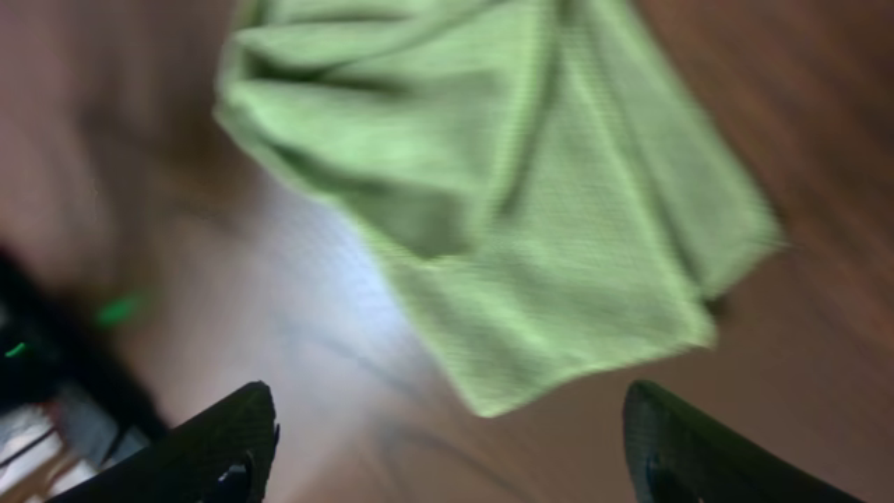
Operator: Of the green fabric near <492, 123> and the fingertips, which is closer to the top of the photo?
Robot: The green fabric near <492, 123>.
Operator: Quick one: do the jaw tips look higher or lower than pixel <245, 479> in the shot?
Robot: Higher.
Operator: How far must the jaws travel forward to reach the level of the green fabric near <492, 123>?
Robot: Roughly 14.5 centimeters.
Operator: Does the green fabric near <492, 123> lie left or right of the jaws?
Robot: Right.
